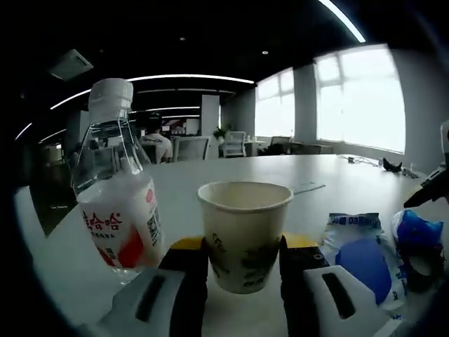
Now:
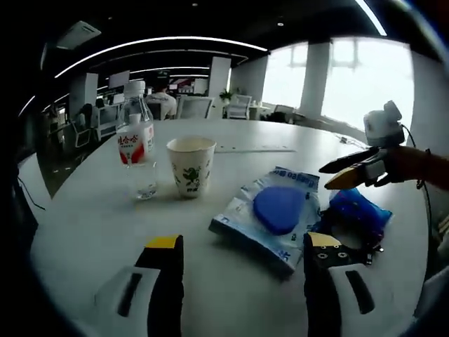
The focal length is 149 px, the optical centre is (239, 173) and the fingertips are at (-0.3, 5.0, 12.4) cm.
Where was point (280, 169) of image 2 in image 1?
[338, 216]
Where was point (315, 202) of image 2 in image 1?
[388, 244]
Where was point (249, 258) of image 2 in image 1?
out of view
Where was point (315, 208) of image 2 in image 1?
[392, 252]
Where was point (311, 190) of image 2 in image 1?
[378, 232]
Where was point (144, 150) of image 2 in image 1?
[142, 242]
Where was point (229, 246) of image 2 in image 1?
out of view
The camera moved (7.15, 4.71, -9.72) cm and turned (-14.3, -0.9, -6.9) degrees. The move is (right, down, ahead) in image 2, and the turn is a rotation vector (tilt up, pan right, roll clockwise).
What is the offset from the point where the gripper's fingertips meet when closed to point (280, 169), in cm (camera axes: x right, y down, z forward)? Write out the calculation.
Same point in image 1: (338, 216)
Lens distortion: too large to triangulate
Estimated depth ≈ 30.4 cm
Right of the camera ≈ 8.8 cm
Down from the camera ≈ -0.8 cm
Offset = (right, down, depth) − fingertips = (8.8, -0.8, 30.4) − (-0.3, 5.0, 12.4) = (9.1, -5.8, 18.0) cm
Between the fingers? no
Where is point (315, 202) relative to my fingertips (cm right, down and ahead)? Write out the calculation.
Same point in image 1: (388, 244)
Lens distortion: too large to triangulate
Estimated depth ≈ 22.4 cm
Right of the camera ≈ 12.8 cm
Down from the camera ≈ 4.9 cm
Offset = (right, down, depth) − fingertips = (12.8, 4.9, 22.4) − (-0.3, 5.0, 12.4) = (13.1, -0.1, 10.0) cm
Between the fingers? no
